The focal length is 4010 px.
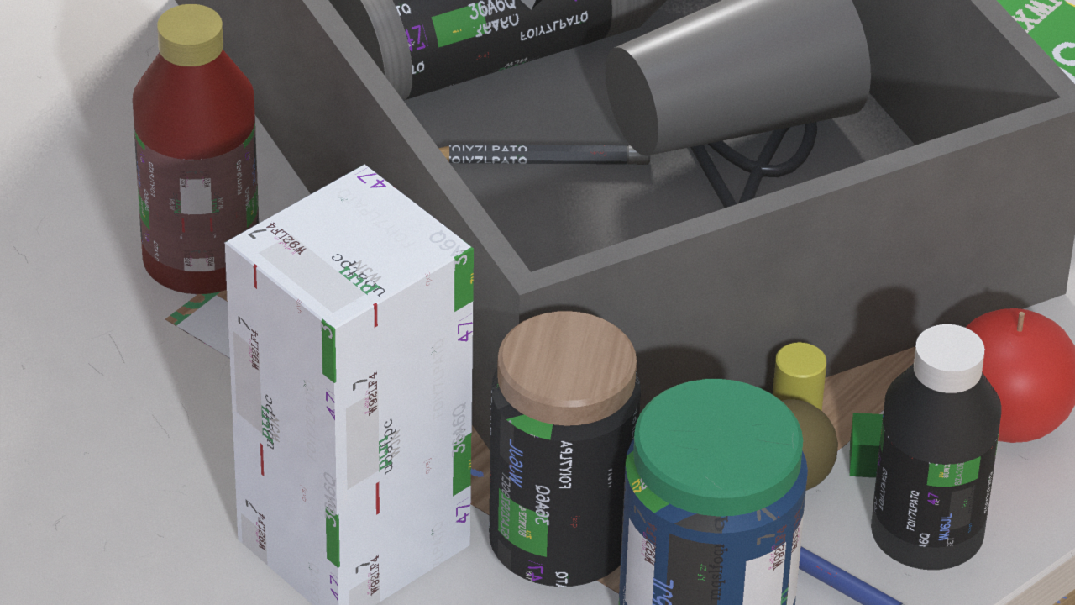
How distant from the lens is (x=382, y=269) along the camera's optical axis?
66.21 inches

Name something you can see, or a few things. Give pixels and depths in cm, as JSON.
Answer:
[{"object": "pencil", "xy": [543, 154], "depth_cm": 200.1}, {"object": "jar", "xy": [561, 447], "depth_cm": 173.2}]

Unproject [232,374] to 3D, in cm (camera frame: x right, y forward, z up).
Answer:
(-13.3, 174.5, -3.1)

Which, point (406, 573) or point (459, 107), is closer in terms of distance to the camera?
point (406, 573)

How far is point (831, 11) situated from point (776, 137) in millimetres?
77

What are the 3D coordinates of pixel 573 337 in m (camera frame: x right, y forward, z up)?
(0.016, 1.748, -0.015)

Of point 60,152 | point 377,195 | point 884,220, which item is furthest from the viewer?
point 60,152

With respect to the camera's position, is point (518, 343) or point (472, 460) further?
point (472, 460)

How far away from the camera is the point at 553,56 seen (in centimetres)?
206.8

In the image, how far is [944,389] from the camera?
175.1 cm

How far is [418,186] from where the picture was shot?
184.1 cm

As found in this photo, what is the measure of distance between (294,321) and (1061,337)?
1.259 ft

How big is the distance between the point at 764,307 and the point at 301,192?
271 millimetres

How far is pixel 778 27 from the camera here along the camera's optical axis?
196.8 centimetres

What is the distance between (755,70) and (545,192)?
12.2 centimetres

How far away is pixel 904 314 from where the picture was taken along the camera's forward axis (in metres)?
1.900

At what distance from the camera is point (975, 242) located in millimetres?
1890

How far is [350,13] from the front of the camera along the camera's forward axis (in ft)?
6.606
